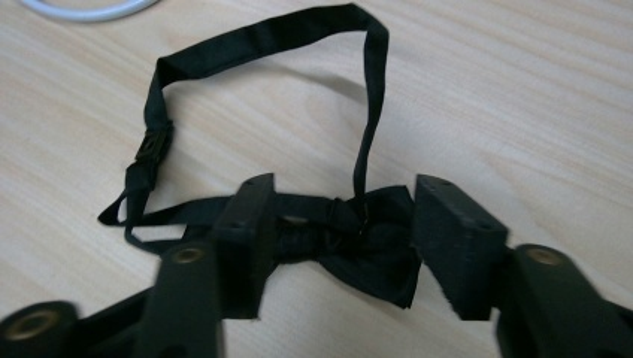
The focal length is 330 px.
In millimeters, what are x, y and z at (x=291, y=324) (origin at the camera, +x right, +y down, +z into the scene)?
(-10, 62, 138)

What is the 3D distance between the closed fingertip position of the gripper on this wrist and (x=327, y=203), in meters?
0.02

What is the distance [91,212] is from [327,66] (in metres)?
0.13

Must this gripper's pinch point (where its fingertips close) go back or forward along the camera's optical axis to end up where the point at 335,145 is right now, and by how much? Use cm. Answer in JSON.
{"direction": "forward", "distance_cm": 3.3}

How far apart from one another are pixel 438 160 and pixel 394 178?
0.79 inches

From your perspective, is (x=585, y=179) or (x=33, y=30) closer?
(x=585, y=179)

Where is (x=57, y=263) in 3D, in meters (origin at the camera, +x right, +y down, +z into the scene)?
(-0.124, 0.041, 0.154)

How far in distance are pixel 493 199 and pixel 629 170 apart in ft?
0.18

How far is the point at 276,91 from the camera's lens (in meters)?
0.15

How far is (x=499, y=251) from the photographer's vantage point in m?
0.07

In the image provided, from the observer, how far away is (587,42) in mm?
138

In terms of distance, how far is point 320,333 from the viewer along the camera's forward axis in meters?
0.14

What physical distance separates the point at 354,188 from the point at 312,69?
0.193 ft

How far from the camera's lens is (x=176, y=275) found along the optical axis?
2.42 inches

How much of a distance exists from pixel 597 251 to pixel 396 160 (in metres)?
0.09

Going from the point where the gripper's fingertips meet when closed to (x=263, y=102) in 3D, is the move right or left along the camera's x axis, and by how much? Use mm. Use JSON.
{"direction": "left", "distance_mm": 33}

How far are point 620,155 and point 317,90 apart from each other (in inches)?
5.05

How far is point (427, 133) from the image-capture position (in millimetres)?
141

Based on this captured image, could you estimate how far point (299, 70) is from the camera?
5.95 inches

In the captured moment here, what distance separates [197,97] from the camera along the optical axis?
155 millimetres

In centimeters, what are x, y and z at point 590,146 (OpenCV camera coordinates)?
(11.3, -1.3, 13.3)

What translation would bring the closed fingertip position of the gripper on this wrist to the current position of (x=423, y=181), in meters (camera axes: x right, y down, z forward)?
(0.022, -0.006, -0.020)

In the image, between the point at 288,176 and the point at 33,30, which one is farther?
the point at 33,30

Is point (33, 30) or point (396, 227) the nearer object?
point (396, 227)

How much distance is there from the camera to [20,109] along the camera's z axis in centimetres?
16.7
